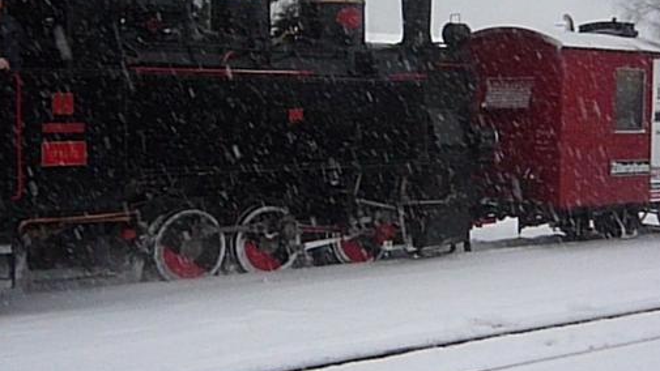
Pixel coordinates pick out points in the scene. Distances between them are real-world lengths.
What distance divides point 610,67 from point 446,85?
2477 millimetres

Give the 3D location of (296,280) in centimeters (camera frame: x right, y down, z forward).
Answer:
(-30, 85, 941)

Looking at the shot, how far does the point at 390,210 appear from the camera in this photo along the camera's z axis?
1052cm

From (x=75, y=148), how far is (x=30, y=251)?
896 mm

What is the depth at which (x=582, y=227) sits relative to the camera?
41.6 feet

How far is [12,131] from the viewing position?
7.70 meters

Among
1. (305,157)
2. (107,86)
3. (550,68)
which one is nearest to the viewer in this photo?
(107,86)

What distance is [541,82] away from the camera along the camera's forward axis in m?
11.9

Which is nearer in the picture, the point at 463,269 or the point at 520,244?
the point at 463,269

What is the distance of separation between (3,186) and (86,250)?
0.95 meters

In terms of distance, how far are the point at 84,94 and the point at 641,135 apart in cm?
718

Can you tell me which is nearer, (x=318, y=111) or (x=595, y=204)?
(x=318, y=111)

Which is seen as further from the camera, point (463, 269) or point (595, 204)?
point (595, 204)

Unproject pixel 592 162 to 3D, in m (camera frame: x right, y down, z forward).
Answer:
(3.08, -0.27, 11.94)

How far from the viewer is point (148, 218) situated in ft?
29.5

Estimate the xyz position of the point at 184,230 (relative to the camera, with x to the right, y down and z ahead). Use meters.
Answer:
(-1.28, 0.40, 9.27)

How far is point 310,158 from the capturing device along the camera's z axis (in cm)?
971

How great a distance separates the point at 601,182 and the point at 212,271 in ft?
16.5

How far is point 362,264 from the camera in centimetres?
1051

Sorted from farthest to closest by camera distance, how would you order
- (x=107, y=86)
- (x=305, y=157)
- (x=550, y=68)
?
(x=550, y=68)
(x=305, y=157)
(x=107, y=86)

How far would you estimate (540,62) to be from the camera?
11879mm

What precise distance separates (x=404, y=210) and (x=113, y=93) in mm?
3631

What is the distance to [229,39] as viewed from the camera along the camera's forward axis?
29.9 ft
